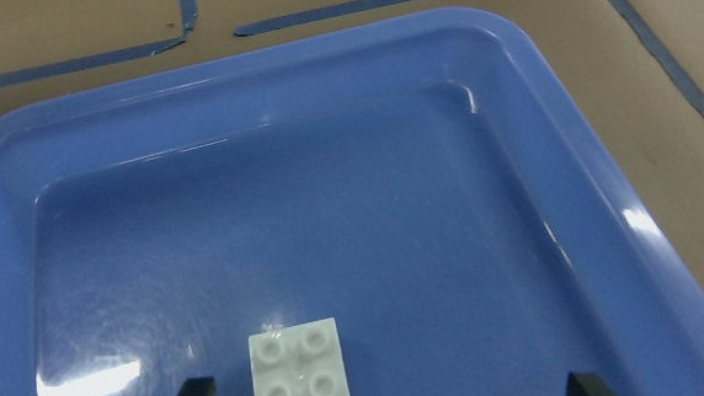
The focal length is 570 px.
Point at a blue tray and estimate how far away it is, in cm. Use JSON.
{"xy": [399, 177], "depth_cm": 26.3}
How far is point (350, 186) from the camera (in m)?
0.262
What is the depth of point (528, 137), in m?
0.254
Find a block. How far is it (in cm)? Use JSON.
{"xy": [298, 373], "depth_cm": 19.7}
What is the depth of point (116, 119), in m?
0.261
